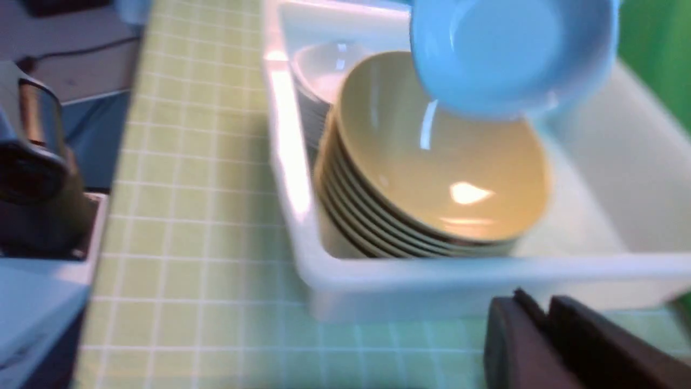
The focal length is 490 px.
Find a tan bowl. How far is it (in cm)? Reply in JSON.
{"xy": [456, 170], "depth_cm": 51.5}
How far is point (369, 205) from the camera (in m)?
0.427
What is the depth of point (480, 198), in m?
0.486
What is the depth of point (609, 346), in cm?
8.6
